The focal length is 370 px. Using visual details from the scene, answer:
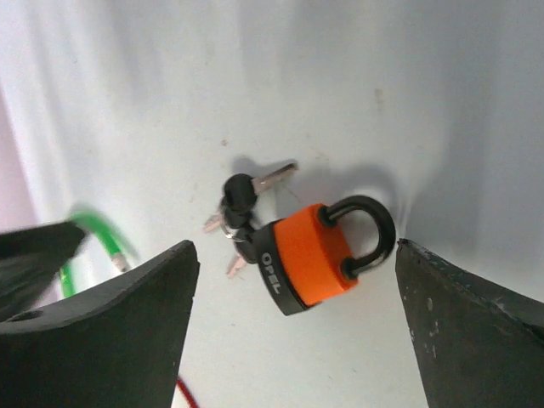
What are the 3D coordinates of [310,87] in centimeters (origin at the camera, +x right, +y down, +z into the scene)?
(1.8, -5.3, 16.6)

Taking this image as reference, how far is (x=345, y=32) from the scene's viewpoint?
0.483 feet

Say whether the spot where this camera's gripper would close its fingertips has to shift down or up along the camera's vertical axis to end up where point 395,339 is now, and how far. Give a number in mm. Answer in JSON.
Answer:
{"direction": "down", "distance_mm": 44}

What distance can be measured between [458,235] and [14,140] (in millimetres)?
724

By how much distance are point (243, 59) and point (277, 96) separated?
0.031 meters

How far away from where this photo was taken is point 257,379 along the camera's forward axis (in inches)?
9.95

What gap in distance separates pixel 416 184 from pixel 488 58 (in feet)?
0.163

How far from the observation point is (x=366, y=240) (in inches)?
6.38

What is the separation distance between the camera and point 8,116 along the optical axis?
1.879 ft

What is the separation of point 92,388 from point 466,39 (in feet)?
0.466

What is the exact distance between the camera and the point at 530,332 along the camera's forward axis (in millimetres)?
61

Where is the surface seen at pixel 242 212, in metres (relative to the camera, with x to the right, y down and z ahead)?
(-0.016, 0.005, 0.210)

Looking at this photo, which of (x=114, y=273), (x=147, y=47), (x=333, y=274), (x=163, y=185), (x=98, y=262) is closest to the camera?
(x=333, y=274)

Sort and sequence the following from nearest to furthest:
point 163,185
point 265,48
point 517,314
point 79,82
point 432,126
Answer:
point 517,314 < point 432,126 < point 265,48 < point 163,185 < point 79,82

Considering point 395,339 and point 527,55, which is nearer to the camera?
point 527,55

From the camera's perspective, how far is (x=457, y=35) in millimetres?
118

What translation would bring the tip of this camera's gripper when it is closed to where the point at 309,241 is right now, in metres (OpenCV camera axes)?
(0.006, -0.001, 0.010)

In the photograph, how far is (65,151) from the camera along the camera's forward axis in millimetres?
426

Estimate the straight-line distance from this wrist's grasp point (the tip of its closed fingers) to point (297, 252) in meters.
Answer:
0.015

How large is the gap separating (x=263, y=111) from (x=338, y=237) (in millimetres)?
76

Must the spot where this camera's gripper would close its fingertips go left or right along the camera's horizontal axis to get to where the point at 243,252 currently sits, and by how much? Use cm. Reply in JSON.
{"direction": "left", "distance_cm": 2.7}

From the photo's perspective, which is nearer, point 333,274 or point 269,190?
point 333,274

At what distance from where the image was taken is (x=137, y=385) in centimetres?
9.5

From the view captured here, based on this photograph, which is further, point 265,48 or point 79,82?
point 79,82

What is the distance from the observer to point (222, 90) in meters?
0.210

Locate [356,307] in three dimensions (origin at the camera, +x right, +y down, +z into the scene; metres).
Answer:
(0.041, 0.050, 0.176)
